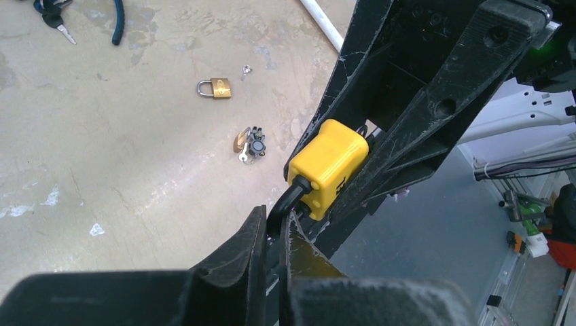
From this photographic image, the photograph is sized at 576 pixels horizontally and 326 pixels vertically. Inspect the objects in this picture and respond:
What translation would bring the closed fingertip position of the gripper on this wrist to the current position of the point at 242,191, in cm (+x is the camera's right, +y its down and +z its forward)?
(-8.0, 2.1, 36.3)

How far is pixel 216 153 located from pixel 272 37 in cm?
28.3

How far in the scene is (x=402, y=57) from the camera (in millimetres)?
162

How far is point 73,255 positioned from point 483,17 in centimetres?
49.4

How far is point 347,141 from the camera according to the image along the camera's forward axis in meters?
0.14

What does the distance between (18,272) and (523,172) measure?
1.01m

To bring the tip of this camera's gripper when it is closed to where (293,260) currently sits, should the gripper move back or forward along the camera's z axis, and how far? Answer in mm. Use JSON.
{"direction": "back", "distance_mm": 66}

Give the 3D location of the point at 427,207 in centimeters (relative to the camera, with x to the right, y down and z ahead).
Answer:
(32.3, 10.0, 69.5)

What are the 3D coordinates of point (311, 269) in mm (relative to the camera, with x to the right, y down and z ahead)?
(5, 27, 76)

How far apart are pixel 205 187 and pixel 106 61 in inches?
9.95

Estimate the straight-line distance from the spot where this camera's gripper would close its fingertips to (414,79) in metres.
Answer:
0.11

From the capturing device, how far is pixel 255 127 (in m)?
0.54

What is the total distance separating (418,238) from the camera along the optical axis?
0.66 m

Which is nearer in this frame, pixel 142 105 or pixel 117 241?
pixel 117 241

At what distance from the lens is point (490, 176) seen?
0.79 meters

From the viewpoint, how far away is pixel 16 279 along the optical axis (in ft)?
1.18

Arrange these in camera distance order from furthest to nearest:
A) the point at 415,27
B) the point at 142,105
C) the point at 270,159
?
the point at 270,159 > the point at 142,105 > the point at 415,27

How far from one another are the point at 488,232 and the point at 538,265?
2166 millimetres

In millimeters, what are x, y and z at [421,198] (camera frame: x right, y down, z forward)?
(307, 79, 691)

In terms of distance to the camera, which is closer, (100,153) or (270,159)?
(100,153)

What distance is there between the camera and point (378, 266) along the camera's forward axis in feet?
1.95

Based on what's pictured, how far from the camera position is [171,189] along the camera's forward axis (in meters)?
0.46

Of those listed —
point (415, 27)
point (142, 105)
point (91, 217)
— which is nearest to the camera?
point (415, 27)

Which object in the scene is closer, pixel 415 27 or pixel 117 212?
pixel 415 27

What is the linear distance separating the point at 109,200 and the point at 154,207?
6.2 centimetres

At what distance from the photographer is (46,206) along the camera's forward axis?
38.6 cm

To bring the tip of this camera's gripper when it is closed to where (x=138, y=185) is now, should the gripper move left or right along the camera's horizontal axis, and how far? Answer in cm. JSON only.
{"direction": "left", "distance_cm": 22.6}
